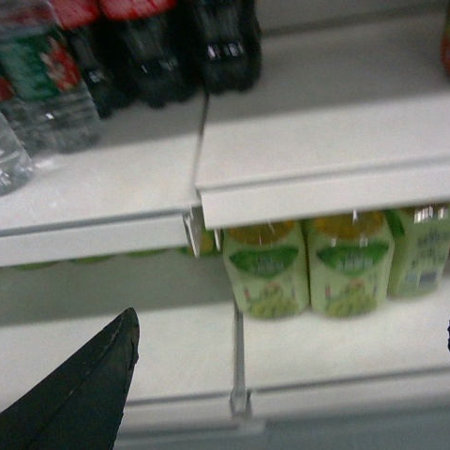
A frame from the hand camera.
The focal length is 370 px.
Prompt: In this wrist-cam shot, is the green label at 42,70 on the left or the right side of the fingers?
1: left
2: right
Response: 1

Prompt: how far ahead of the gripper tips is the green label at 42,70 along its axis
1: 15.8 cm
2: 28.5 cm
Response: 2

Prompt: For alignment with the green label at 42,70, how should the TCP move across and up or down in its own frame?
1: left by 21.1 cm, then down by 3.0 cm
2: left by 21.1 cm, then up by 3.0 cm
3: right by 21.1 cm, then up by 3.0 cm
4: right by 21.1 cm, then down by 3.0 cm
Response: 2

